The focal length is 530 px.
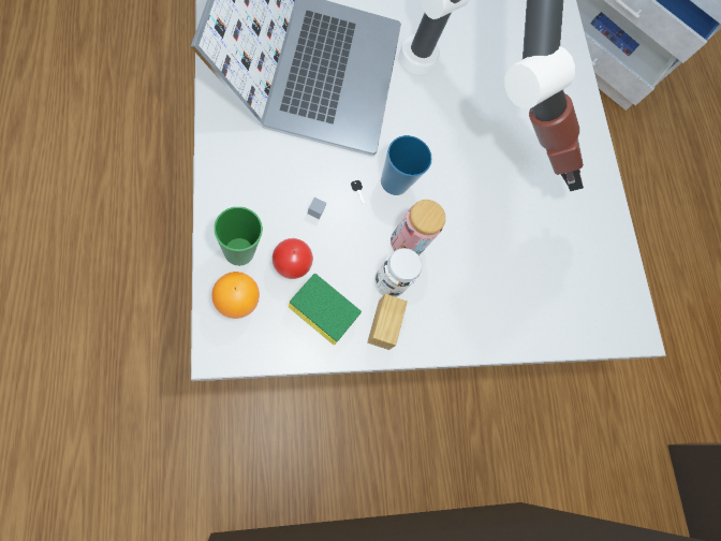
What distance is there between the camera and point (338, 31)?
3.775 feet

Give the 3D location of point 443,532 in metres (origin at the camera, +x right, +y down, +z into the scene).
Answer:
(0.192, 0.609, 1.248)

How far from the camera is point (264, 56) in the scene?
3.425 ft

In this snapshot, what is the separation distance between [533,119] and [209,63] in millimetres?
540

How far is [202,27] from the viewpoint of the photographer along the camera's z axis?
34.63 inches

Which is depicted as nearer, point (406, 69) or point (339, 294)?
point (339, 294)

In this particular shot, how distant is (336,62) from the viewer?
1.12m

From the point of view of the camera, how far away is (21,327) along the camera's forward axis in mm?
1523

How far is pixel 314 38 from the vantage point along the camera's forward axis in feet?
3.72

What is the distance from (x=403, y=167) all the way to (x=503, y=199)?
0.727ft

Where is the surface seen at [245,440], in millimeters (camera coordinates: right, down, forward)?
(-340, 500, 1556)

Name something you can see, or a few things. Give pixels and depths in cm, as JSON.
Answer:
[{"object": "sponge", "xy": [324, 308], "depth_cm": 92.6}, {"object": "cup", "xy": [238, 234], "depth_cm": 95.8}, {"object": "jar", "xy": [398, 272], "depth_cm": 90.1}, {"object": "laptop", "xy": [304, 66], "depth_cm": 110.6}]

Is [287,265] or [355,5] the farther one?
[355,5]

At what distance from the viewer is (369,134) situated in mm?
1087

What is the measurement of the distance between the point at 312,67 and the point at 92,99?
3.526 ft

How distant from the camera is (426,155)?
100.2cm

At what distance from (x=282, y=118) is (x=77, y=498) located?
116.9cm

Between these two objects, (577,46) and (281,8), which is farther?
(577,46)
